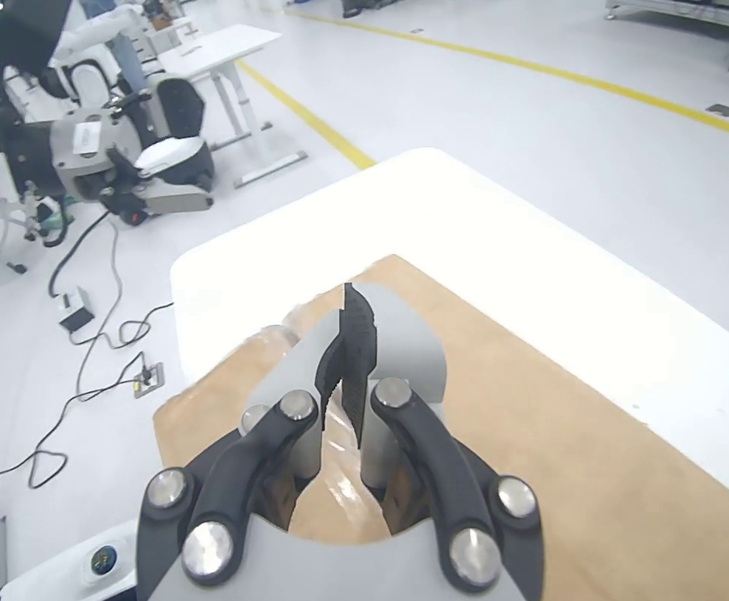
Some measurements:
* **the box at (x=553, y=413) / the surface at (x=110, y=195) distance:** 34 cm
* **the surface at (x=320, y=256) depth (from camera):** 59 cm
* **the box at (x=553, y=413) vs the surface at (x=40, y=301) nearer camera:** The box at (x=553, y=413)
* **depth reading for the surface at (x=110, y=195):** 26 cm
